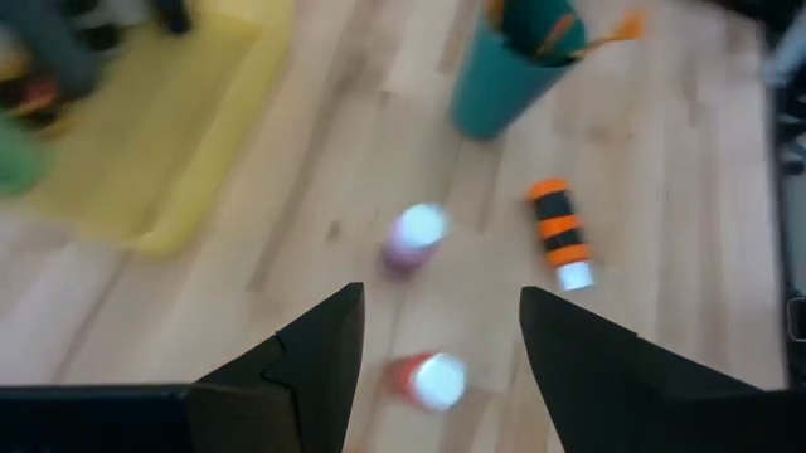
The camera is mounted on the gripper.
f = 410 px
gripper-frame vertical shift to the red paint bottle located at x=428, y=379 (cm; positive means down):
9.6
sideways alignment to the purple bottle located at x=413, y=235 (cm; count right as positive):
-0.6
remaining end effector advance to the red paint bottle located at x=428, y=379 (cm):
8.4
